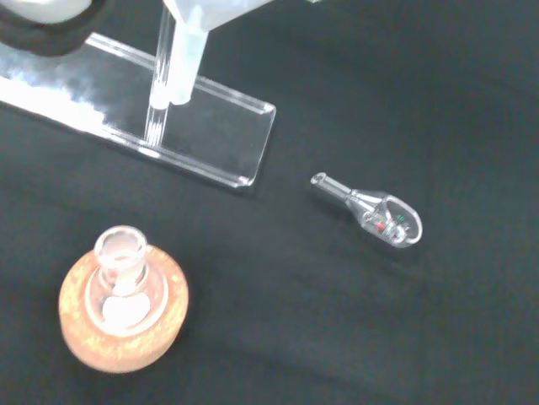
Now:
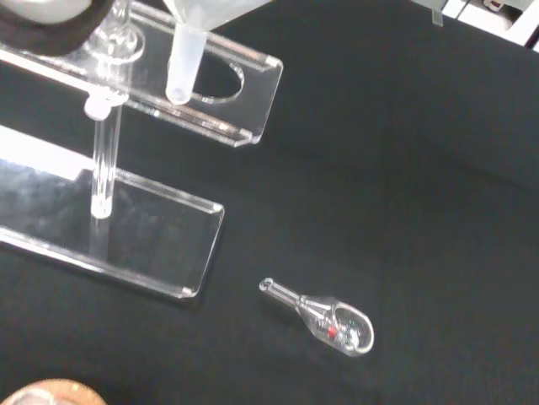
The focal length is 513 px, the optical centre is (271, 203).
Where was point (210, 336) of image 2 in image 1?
[265, 221]
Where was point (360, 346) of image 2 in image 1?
[408, 238]
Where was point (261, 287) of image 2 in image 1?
[313, 180]
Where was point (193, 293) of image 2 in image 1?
[249, 182]
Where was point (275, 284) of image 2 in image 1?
[327, 178]
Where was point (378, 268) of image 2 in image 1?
[424, 173]
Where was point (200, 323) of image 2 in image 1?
[256, 209]
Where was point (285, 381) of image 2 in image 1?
[336, 265]
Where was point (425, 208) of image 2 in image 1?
[470, 122]
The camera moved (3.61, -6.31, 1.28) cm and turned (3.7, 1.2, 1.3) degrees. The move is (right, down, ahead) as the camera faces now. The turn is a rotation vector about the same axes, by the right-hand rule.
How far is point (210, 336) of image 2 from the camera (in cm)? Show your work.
Match in image 1: (265, 221)
Lens distortion: small
Without the rotation = (265, 221) rotated by (-3.7, -1.2, -1.3) degrees = (255, 255)
Shift in y = 255 − 336 = -81 px
Pixels from centre = 255 − 203 = 52 px
Depth = (focal length × move down − pixels from centre × move ahead) / shift = (513 × (-6.31) − 52 × 1.28) / (-81) = (-3237.03 − 66.56) / (-81) = -3303.59 / (-81) = 40.8 cm
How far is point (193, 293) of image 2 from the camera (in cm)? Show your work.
Match in image 1: (249, 182)
Lens distortion: small
Without the rotation = (249, 182) rotated by (-3.7, -1.2, -1.3) degrees = (238, 216)
Shift in y = 216 − 293 = -77 px
Pixels from centre = 216 − 203 = 13 px
Depth = (focal length × move down − pixels from centre × move ahead) / shift = (513 × (-6.31) − 13 × 1.28) / (-77) = (-3237.03 − 16.64) / (-77) = -3253.67 / (-77) = 42.3 cm
